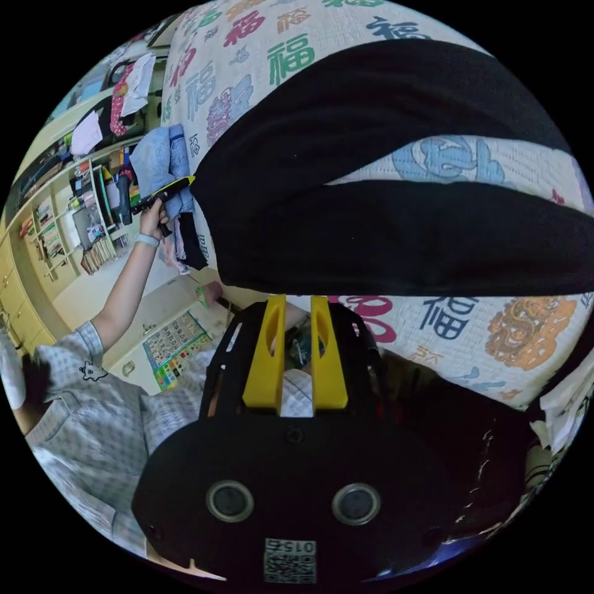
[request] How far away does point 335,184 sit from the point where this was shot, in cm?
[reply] approx. 18.3 cm
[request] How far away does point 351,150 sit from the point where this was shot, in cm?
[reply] approx. 14.3 cm
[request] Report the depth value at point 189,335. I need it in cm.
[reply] approx. 155.8 cm
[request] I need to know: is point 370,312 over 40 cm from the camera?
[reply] no
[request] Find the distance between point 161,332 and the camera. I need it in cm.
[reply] approx. 158.6 cm
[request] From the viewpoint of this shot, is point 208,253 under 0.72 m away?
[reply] yes
